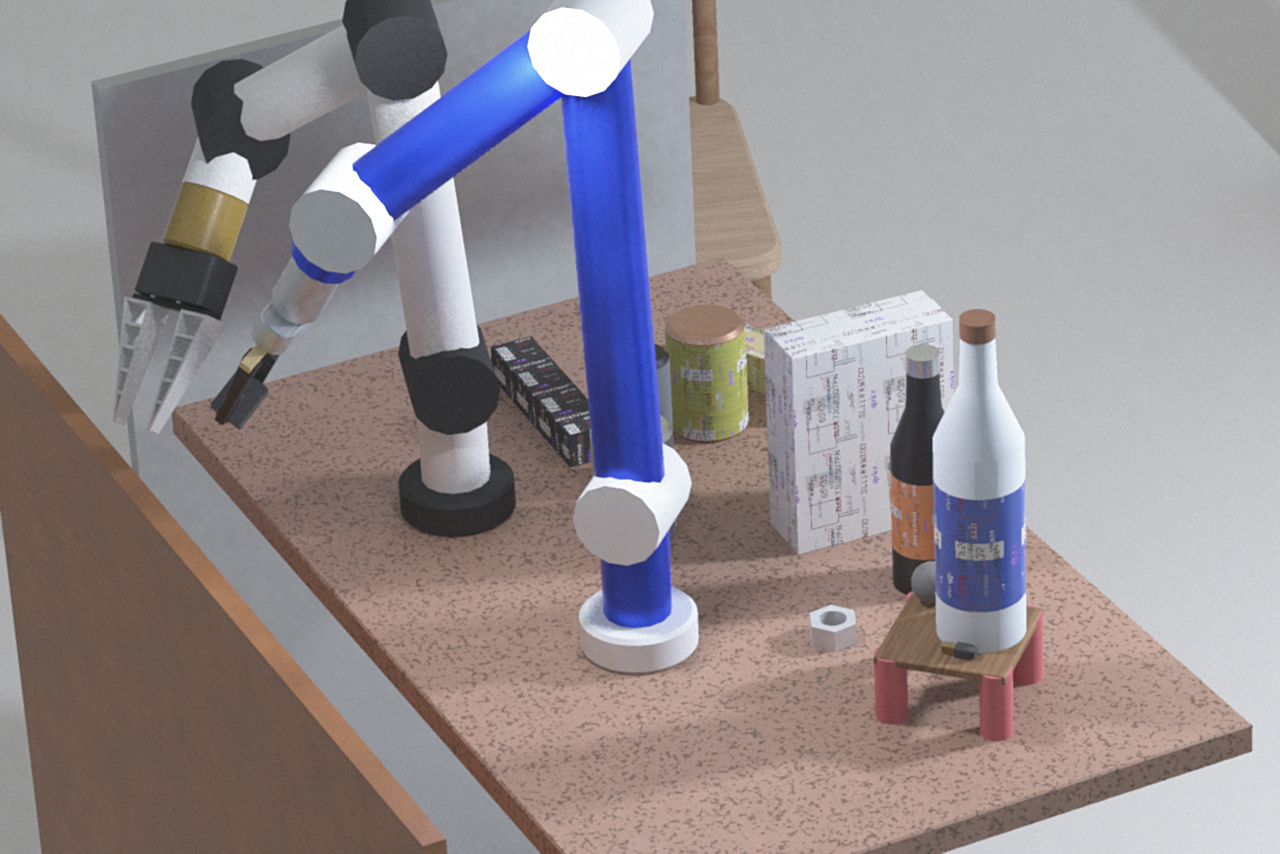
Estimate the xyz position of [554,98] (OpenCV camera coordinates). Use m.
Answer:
(-0.070, -0.268, 4.306)

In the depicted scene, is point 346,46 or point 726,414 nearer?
point 346,46

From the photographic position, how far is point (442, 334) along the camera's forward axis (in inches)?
184.07

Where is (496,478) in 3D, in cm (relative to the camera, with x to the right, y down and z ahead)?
(-13.0, 4.7, 477.8)

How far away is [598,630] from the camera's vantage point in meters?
4.55

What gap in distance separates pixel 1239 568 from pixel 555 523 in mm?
1512

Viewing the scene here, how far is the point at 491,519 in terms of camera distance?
4758mm

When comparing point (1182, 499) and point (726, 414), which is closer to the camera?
point (726, 414)

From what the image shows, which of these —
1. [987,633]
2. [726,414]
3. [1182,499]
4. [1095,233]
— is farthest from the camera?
[1095,233]

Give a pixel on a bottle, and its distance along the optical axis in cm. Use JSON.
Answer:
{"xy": [979, 502], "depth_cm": 436.2}

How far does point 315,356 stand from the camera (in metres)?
5.14

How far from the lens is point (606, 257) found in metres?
4.37

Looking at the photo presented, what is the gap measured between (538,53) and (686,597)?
1.840 ft

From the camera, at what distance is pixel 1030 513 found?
6199 mm

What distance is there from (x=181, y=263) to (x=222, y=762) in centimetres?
47.3

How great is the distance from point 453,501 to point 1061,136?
2447 mm

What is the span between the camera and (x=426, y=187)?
433.7 cm

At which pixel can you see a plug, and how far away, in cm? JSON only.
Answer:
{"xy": [960, 650], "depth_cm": 442.4}

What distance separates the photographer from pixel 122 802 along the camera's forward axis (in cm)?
483.9
